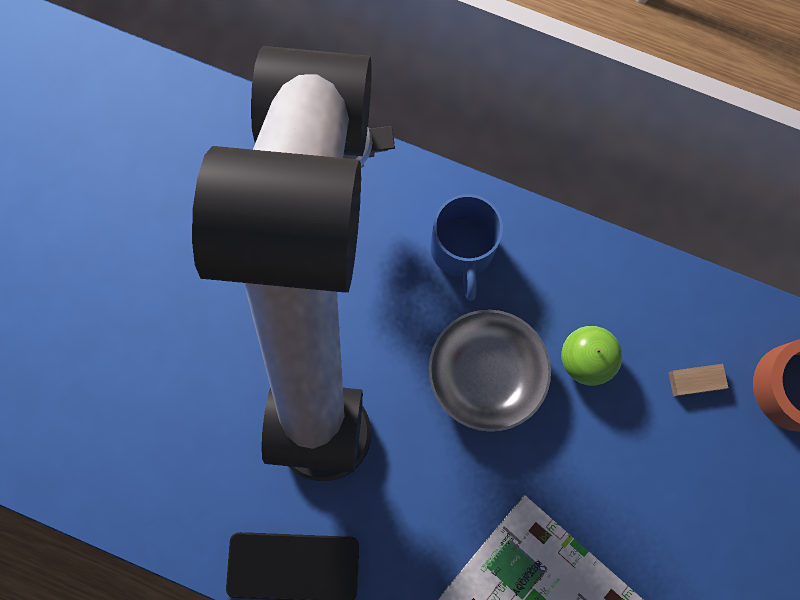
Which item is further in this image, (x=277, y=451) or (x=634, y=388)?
(x=634, y=388)

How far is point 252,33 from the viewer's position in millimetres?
1196

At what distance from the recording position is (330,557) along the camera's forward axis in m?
0.921

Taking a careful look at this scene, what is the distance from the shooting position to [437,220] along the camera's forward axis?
943mm

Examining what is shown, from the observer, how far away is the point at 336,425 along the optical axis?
0.761 metres

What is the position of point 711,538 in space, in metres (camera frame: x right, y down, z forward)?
(0.344, 0.264, 0.937)

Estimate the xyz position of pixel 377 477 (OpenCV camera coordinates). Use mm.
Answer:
(-25, 198, 947)

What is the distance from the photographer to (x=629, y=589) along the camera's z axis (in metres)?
0.916

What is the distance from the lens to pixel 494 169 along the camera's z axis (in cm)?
130.9

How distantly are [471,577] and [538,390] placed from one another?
0.706 ft

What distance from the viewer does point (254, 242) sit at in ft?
1.534

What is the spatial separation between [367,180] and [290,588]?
47.3cm

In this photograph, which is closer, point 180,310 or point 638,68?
point 638,68

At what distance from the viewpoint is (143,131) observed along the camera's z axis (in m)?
1.029

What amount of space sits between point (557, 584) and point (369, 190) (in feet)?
1.624

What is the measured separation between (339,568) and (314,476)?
105 millimetres

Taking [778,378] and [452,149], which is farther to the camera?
[452,149]

